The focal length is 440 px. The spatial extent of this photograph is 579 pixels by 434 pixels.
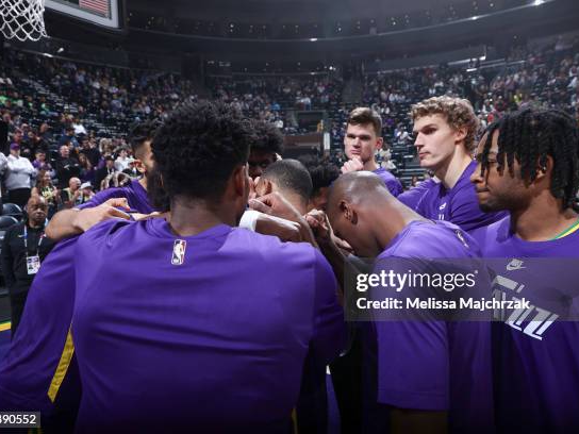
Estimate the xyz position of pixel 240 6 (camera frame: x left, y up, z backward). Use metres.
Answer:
(2.88, 12.20, -25.74)

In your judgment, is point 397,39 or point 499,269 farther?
point 397,39

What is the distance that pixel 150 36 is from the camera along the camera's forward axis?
2287 centimetres

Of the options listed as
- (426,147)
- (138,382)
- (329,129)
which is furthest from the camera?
(329,129)

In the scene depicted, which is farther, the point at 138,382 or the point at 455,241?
the point at 455,241

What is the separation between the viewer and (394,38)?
2561cm

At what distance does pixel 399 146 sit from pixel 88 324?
20163 millimetres

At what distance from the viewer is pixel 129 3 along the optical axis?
22.6 meters

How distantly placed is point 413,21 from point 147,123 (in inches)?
1031

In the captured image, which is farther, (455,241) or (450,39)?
(450,39)

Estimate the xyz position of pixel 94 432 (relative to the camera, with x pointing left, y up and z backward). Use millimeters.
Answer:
(523, -577, -1184)

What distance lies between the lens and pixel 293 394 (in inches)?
47.7

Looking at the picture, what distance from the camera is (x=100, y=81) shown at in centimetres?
2021

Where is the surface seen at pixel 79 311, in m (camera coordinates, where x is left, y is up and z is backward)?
(0.55, -0.25, -1.16)

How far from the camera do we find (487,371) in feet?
4.82

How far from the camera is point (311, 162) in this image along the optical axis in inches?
110

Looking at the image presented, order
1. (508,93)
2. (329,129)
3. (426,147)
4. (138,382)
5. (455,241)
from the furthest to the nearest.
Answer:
(329,129) > (508,93) > (426,147) > (455,241) > (138,382)

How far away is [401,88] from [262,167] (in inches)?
949

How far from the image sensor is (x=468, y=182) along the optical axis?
2651 mm

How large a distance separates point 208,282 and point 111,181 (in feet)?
25.2

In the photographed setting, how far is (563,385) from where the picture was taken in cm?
151

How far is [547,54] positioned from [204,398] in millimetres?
25095

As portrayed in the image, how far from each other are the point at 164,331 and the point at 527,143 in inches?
61.1
